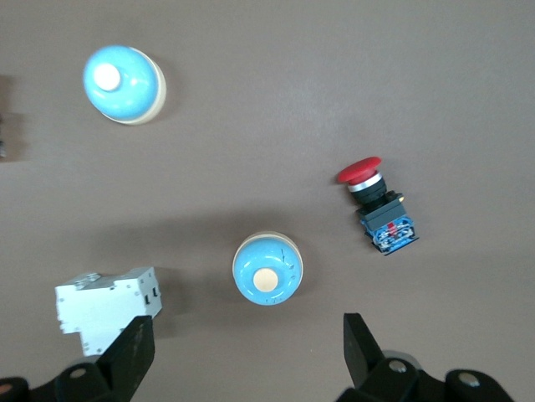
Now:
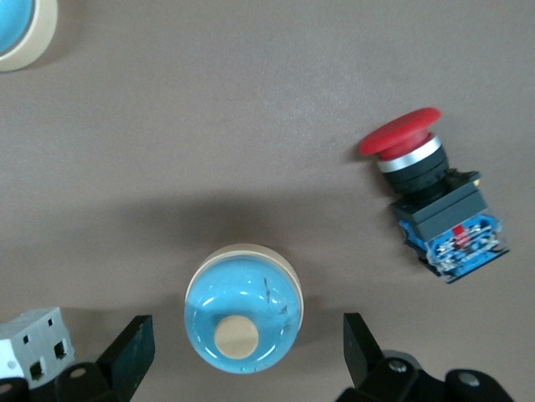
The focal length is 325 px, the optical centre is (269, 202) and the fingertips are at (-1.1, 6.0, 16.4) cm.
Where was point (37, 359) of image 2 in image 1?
[147, 293]
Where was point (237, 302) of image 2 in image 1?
[266, 261]
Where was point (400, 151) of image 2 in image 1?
[360, 180]
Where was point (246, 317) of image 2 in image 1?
[271, 269]
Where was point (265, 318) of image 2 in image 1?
[281, 271]
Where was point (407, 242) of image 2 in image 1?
[366, 233]
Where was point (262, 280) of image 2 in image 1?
[280, 250]
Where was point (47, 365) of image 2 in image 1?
[150, 298]
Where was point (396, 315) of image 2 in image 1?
[358, 276]
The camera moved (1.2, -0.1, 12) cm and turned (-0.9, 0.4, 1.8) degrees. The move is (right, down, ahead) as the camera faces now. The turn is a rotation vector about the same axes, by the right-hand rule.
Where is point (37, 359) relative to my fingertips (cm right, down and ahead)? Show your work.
In image 1: (147, 293)
Lens distortion: small
With the camera's turn undone = (147, 293) rotated by (0.9, -0.4, -1.8) degrees = (148, 292)
Disparity in x = 148 − 37 = 111 px
Pixels from centre = 148 − 269 = -121 px
Depth = (focal length × move right − pixels from centre × move ahead) / disparity = (325 × 1.2 − (-121) × 12) / 111 = (390 − (-1452)) / 111 = 1842 / 111 = 16.6 cm
Right of the camera ≈ -12.0 cm
Down from the camera ≈ 8.1 cm
Offset = (right, down, depth) − fingertips = (-12.0, 8.1, 16.6) − (-1.1, 6.0, 16.4) = (-10.9, 2.1, 0.2) cm
Between the fingers? no
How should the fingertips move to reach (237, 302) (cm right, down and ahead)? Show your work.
In image 1: (266, 261)
Lens distortion: small
With the camera's turn undone = (266, 261) rotated by (0.9, -0.4, -1.8) degrees = (266, 256)
Disparity in y = 256 − 302 = -46 px
Pixels from centre = 256 − 202 = 54 px
Depth = (focal length × move down − pixels from centre × move ahead) / disparity = (325 × (-0.1) − 54 × 12) / (-46) = (-32.5 − 648) / (-46) = -680.5 / (-46) = 14.8 cm
Right of the camera = (x − centre x) × depth / focal length = (237 − 269) × 14.8 / 325 = -1.5 cm
Down from the camera = (y − centre y) × depth / focal length = (302 − 202) × 14.8 / 325 = 4.6 cm
Offset = (right, down, depth) − fingertips = (-1.5, 4.6, 14.8) − (-1.1, 6.0, 16.4) = (-0.4, -1.4, -1.6) cm
Between the fingers? maybe
